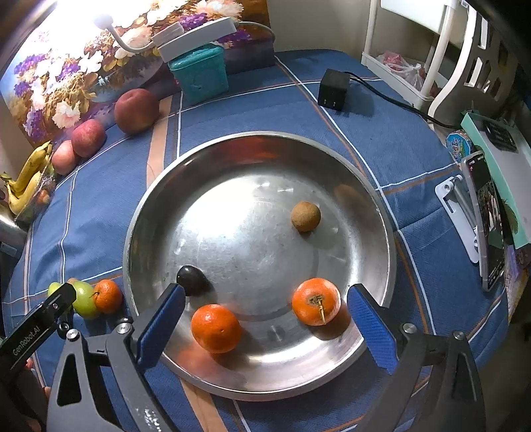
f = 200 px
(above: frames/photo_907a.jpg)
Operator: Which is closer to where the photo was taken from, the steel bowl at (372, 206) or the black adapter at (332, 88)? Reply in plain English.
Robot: That would be the steel bowl.
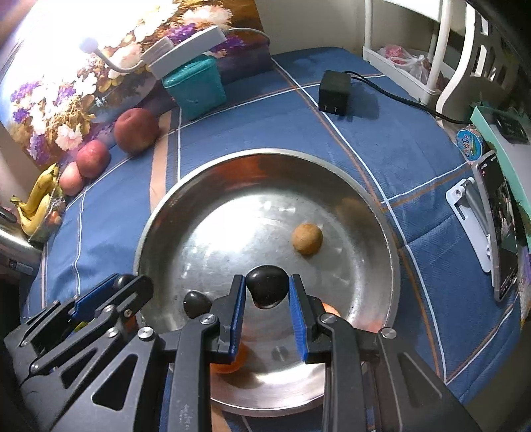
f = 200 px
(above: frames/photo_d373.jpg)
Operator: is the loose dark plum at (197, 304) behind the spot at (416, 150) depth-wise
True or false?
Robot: False.
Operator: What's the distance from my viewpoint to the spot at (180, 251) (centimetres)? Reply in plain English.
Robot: It's 19.5cm away.
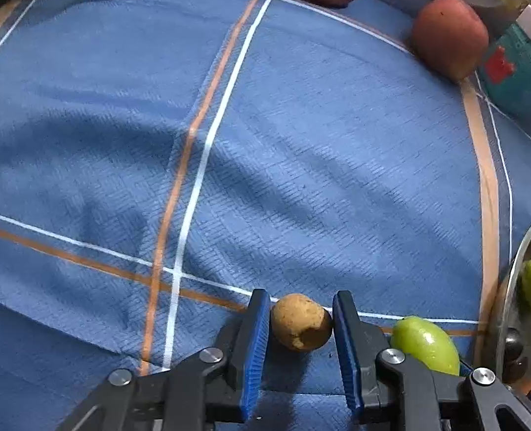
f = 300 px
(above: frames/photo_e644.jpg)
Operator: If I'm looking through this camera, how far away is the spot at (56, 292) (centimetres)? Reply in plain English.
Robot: Somewhere near 11.0cm.
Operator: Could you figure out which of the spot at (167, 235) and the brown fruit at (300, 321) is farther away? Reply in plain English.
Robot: The spot at (167, 235) lies farther out.
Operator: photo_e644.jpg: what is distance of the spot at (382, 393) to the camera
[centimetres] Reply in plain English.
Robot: It's 6.5cm away.
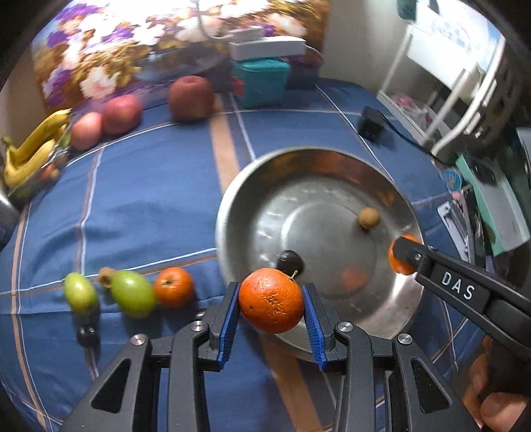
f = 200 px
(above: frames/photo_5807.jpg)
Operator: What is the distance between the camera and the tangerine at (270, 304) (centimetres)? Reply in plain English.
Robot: It's 9.3cm away.
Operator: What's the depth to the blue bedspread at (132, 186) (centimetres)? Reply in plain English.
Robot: About 20.7cm.
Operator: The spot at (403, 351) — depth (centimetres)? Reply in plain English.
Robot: 5.4cm.
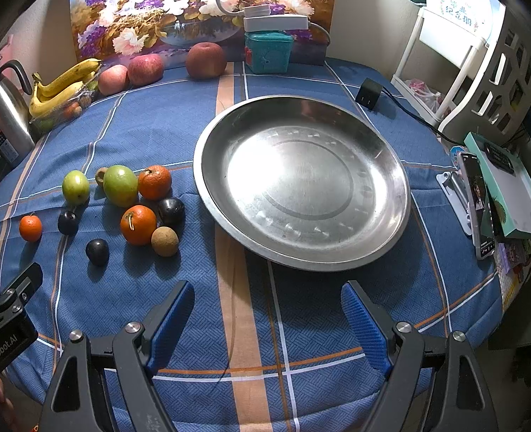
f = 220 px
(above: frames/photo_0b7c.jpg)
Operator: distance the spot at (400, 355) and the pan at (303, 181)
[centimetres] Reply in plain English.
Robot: Around 19.8cm, point to point.
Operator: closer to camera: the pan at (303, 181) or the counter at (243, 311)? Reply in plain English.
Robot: the counter
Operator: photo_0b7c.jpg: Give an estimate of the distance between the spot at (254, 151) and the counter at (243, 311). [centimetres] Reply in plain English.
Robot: Roughly 17.2cm.
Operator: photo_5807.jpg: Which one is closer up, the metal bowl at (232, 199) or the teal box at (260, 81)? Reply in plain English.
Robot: The metal bowl sits closer.
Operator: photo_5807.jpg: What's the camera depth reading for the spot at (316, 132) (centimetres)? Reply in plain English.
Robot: Looks like 28.0cm.
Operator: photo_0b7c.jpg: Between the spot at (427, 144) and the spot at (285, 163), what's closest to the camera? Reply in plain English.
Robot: The nearer one is the spot at (285, 163).
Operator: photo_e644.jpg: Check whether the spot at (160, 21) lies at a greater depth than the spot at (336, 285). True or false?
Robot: True.
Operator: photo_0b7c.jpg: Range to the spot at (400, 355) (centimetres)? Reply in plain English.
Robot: The depth is 5.1cm.
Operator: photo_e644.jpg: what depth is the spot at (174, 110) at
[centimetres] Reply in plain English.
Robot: Close to 14.9cm.
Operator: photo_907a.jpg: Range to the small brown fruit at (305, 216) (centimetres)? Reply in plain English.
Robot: 16.0cm, roughly.
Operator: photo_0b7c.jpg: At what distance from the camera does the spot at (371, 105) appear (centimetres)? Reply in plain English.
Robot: 31.7cm or so.
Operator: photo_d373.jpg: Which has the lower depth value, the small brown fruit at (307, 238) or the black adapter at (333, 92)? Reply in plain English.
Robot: The nearer one is the small brown fruit.
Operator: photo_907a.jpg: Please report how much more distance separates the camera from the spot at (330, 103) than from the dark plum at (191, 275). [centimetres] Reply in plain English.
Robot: Roughly 7.4cm.
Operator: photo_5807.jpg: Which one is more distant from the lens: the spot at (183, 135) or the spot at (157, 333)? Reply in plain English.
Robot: Looks like the spot at (183, 135).
